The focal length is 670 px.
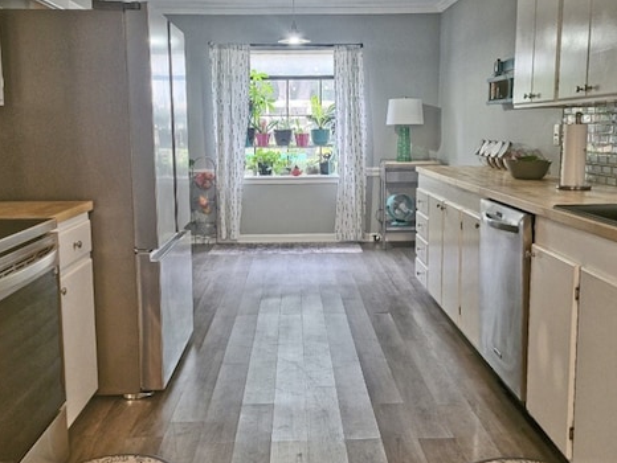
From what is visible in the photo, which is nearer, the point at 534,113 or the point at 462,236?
the point at 462,236

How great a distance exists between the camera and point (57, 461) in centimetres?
240

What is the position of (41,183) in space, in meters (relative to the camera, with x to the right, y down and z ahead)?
(-1.16, -0.21, 2.91)

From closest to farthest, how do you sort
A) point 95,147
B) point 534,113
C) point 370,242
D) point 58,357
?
point 58,357 → point 95,147 → point 534,113 → point 370,242

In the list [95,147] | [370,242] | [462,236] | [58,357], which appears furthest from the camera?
[370,242]

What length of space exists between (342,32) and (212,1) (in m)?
1.37

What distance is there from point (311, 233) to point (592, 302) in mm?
5269

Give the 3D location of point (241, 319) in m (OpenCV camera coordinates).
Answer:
(-0.44, 0.58, 4.37)

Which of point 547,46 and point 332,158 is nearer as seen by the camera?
point 547,46

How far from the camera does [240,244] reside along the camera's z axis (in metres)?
7.18

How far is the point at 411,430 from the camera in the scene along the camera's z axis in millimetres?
2756

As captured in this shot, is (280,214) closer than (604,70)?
No

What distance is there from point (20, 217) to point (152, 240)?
2.35ft

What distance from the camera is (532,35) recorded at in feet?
11.6

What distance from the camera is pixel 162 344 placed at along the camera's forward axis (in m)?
3.10

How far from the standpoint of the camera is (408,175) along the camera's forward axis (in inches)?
267

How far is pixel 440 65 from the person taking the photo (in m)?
7.07

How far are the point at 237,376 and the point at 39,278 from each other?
1423 millimetres

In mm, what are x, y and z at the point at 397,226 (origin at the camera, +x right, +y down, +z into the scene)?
(921, -47, 6881)

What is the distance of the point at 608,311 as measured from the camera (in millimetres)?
1990

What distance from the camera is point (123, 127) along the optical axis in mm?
2902

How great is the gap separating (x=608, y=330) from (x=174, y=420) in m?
1.80

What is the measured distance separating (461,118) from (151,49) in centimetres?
406
